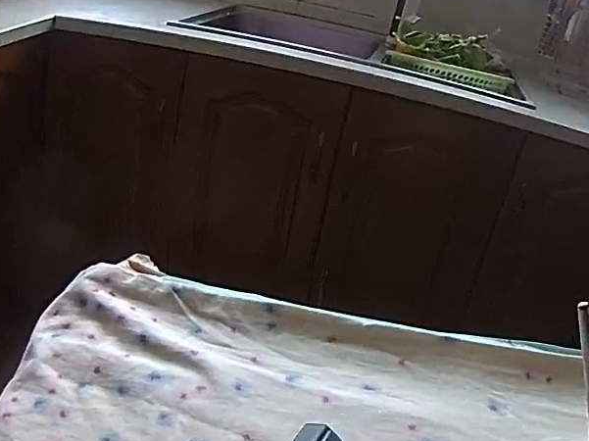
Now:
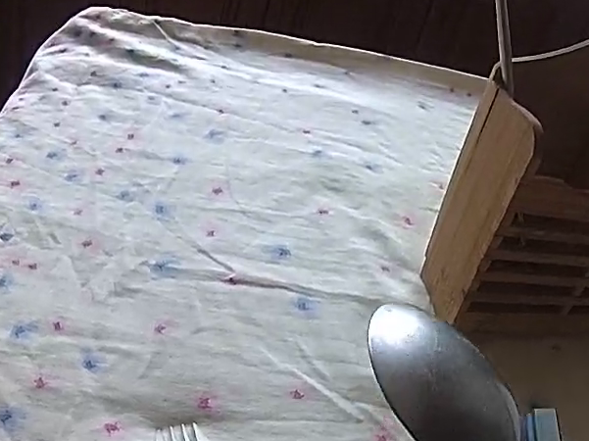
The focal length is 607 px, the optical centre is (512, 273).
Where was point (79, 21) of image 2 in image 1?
[85, 284]
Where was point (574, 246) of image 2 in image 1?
out of view
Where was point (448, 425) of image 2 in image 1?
moved
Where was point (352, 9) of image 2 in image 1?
[417, 209]
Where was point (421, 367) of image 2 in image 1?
moved
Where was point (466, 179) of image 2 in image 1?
out of view
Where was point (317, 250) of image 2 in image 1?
out of view
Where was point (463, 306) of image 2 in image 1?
out of view
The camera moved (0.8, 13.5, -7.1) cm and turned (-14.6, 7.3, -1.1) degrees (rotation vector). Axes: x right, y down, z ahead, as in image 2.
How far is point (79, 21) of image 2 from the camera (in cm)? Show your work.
Match in image 1: (85, 284)
Lens distortion: too large to triangulate
Estimated depth ≈ 40.6 cm
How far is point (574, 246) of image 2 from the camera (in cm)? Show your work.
Match in image 1: out of view, so can't triangulate
Estimated depth ≈ 31.9 cm
